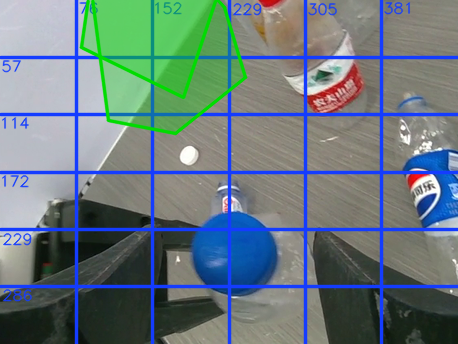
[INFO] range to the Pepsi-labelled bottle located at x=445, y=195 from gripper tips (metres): 0.27
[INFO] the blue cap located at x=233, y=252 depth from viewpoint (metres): 0.12
